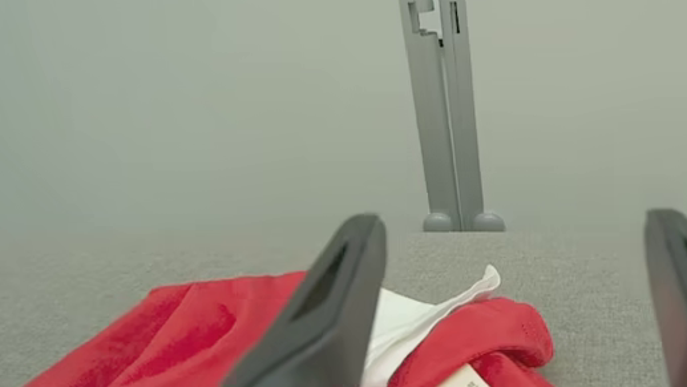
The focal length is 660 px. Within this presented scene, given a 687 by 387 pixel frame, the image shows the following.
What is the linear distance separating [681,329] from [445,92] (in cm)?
71.3

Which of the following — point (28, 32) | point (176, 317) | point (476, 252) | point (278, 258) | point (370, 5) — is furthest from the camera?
point (28, 32)

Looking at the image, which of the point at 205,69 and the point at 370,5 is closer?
the point at 370,5

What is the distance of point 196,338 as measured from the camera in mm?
359

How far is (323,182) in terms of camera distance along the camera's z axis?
0.890 metres

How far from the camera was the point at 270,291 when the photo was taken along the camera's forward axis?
387 mm

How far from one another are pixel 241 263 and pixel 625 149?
457 mm

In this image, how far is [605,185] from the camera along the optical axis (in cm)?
74.1

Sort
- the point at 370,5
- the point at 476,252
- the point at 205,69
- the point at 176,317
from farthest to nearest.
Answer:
the point at 205,69, the point at 370,5, the point at 476,252, the point at 176,317

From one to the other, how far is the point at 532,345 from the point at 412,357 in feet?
0.186

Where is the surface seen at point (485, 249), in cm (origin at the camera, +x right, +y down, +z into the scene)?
(10.2, 4.1, 46.5)

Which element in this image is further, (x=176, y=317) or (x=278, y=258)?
(x=278, y=258)

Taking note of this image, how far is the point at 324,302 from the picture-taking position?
93 mm

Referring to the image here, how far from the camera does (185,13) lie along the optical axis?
0.868 metres

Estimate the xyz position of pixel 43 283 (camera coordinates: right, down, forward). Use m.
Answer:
(-0.219, 0.067, 0.545)

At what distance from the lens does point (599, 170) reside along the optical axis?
28.96 inches

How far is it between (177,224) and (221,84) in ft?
0.763

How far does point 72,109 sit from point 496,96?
0.596 meters

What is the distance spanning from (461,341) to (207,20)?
0.665 meters

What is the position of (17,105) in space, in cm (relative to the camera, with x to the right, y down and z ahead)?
(-45.1, -12.5, 103.4)

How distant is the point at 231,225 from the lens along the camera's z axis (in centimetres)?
97.3

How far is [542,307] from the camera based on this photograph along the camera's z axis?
377 millimetres
